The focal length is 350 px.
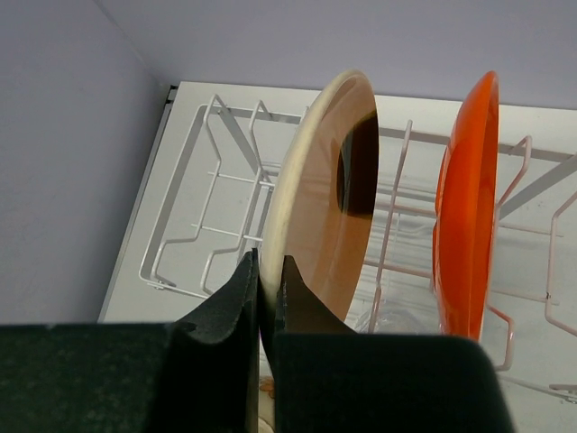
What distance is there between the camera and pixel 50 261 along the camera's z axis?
46.9cm

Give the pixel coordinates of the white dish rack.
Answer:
(216, 181)

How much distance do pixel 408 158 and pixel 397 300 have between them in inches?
8.03

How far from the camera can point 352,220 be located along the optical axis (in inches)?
8.67

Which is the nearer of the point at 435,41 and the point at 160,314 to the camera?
the point at 435,41

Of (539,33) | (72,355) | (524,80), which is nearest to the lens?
(72,355)

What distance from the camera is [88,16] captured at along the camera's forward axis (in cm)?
47.2

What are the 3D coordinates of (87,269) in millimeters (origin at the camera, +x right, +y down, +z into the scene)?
(-305, 77, 533)

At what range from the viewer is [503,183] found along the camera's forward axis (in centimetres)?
47.9

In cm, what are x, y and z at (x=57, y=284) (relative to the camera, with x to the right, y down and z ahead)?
(-32.0, 9.1, 48.5)

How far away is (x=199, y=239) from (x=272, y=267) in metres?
0.440

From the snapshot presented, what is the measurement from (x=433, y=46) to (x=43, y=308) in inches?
24.05

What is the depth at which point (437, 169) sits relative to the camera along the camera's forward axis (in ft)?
1.634

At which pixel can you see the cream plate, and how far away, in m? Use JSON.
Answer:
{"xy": [316, 198], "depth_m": 0.184}

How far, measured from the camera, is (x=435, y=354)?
32mm

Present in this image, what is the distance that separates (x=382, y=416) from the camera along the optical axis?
29 millimetres

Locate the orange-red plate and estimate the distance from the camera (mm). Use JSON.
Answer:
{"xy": [470, 207], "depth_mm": 131}

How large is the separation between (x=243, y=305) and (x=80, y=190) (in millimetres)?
504

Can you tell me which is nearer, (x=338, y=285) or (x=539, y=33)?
(x=338, y=285)

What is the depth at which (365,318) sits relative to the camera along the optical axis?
45.8 cm
